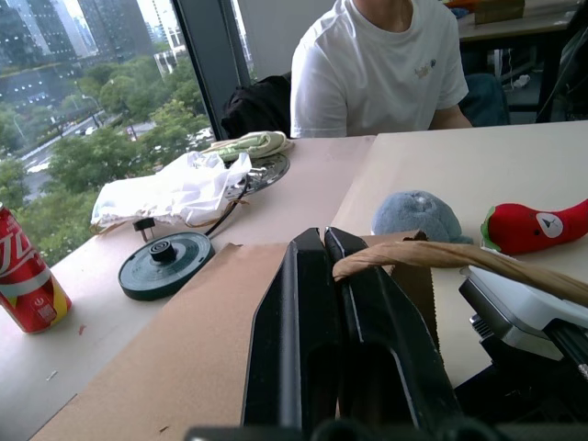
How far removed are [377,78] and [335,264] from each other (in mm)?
809

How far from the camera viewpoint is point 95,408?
0.144m

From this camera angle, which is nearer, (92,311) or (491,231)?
(491,231)

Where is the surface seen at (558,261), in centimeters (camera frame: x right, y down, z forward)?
(23.9, 3.3, 32.6)

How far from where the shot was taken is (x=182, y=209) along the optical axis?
51.1 cm

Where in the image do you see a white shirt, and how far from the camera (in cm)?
[382, 65], 78.2 cm

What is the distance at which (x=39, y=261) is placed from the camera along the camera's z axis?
391 millimetres

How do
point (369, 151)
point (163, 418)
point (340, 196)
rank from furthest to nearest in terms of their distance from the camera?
point (369, 151) → point (340, 196) → point (163, 418)

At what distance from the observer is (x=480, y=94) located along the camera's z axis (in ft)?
3.316

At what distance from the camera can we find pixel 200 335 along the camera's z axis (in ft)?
0.543

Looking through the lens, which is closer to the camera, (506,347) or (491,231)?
(506,347)

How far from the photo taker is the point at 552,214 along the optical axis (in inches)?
13.02

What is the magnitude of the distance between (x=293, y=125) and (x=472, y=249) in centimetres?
84.5

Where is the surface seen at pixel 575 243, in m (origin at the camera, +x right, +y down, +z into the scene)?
(0.266, 0.017, 0.340)

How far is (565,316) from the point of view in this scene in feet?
0.409

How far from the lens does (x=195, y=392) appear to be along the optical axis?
13.9cm

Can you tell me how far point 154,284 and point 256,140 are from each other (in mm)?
386

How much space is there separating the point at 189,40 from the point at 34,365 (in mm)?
994
